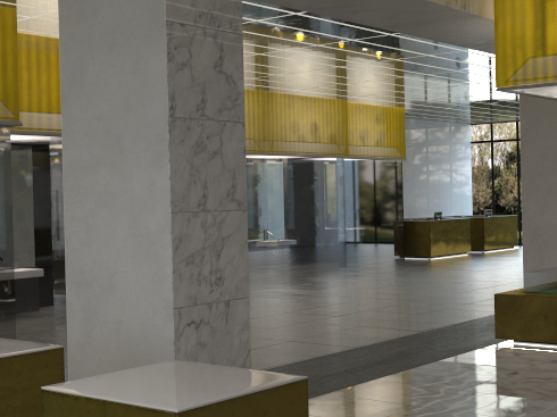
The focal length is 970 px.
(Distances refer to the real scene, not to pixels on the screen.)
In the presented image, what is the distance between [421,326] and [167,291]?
9909 millimetres

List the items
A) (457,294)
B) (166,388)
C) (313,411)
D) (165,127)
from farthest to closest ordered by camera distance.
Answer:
(457,294)
(313,411)
(165,127)
(166,388)

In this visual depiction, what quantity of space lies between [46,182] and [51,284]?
98.3 inches

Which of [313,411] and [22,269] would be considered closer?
[313,411]

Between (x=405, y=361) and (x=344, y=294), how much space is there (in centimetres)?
1031

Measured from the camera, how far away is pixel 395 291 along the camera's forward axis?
2635 cm

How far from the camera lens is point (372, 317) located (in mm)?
20689

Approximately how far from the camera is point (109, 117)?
1057 centimetres

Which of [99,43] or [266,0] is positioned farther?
[266,0]

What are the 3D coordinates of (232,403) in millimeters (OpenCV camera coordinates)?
(-323, 1324, 6631)

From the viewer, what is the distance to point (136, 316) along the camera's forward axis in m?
10.4

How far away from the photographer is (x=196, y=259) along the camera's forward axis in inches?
411

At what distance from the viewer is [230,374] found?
745 cm

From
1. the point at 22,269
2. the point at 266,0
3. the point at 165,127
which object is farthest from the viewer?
the point at 22,269

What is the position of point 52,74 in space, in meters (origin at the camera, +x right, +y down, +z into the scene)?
(-4.51, -2.72, 19.13)

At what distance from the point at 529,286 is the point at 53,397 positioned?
38.3 feet

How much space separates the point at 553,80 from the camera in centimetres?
1606

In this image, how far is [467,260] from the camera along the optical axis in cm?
3844

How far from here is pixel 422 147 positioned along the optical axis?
150 feet

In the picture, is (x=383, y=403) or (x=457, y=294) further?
(x=457, y=294)

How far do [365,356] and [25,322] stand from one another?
7.79 m

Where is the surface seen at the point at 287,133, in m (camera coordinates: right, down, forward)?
(0.21, -2.42, 32.00)

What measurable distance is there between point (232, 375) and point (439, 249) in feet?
110
